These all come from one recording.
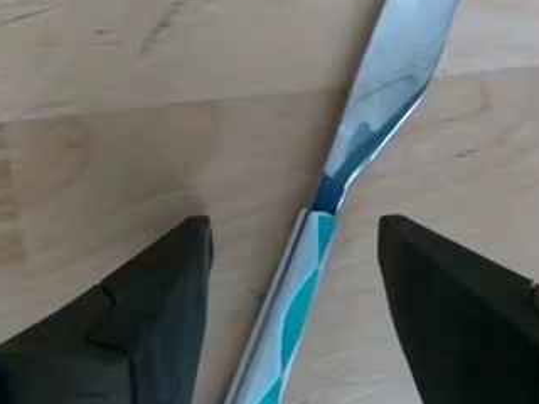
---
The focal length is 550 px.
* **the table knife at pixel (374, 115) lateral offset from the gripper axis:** 1.8 cm right.
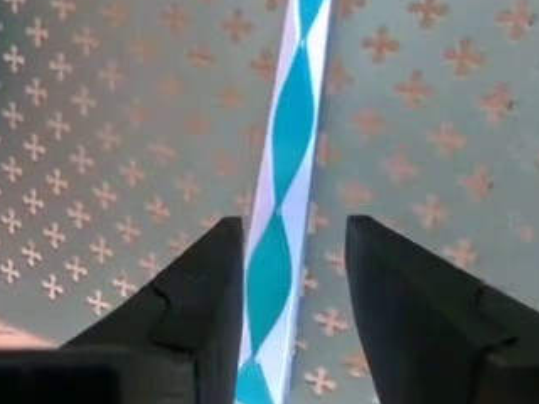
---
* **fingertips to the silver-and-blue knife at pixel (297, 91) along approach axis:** 1.6 cm.
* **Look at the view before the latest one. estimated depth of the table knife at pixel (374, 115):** 11.3 cm.
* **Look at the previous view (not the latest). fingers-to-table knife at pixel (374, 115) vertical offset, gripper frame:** 2.2 cm up.
